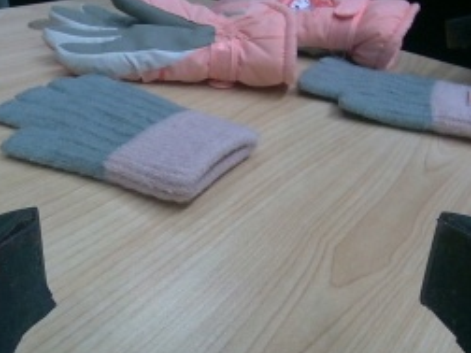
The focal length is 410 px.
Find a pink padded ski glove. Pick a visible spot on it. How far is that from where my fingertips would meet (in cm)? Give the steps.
Where the fingertips would meet: at (230, 240), depth ≈ 11.4 cm
Pink padded ski glove: at (180, 43), depth ≈ 30.9 cm
Ahead = object depth - fingertip depth = 30.9 - 11.4 = 19.5 cm
Right of the fingertips ≈ -2.2 cm
Down from the fingertips ≈ -13.7 cm
Total distance = √(ahead² + right² + down²) = √(19.5² + (-2.2)² + (-13.7)²) = 23.9 cm
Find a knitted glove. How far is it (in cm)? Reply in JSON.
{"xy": [101, 131], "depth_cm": 23.7}
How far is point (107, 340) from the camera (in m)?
0.142
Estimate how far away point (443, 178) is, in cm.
24.3
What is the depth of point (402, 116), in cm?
28.5
